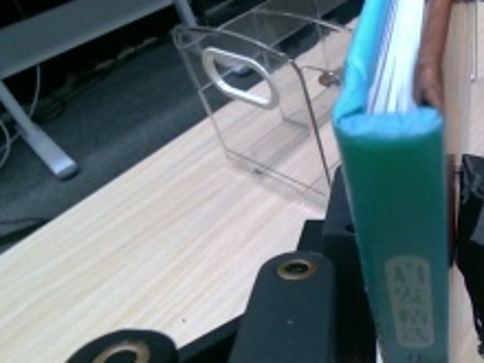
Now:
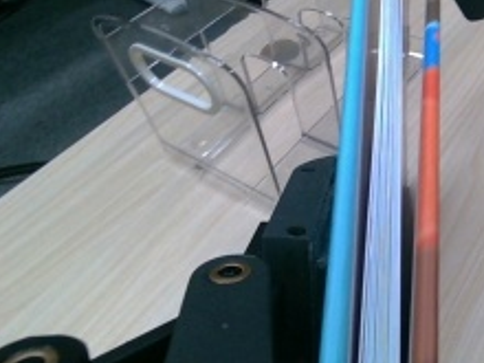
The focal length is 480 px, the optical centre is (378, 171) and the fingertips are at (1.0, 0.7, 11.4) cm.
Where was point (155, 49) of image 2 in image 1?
[225, 51]
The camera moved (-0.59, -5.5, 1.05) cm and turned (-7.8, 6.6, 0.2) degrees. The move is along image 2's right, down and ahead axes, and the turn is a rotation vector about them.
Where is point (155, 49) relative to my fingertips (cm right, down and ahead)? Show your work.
Match in image 1: (225, 51)
Lens distortion: small
With the camera's turn undone = (225, 51) rotated by (7.8, -6.6, -0.2) degrees = (152, -28)
Parallax in y = -28 - 49 = -77 px
Pixels from centre = -28 - 171 = -199 px
Depth = (focal length × move down - pixels from centre × move ahead) / parallax = (480 × (-5.5) - (-199) × 1.05) / (-77) = (-2640 - (-208.95)) / (-77) = -2431.05 / (-77) = 31.6 cm
Right of the camera = (x - centre x) × depth / focal length = (155 - 378) × 31.6 / 480 = -14.7 cm
Down from the camera = (y - centre y) × depth / focal length = (49 - 171) × 31.6 / 480 = -8.0 cm
Offset = (right, down, depth) - fingertips = (-14.7, -8.0, 31.6) - (1.0, 0.7, 11.4) = (-15.7, -8.7, 20.2) cm
Would closing now pinch that exact spot? no
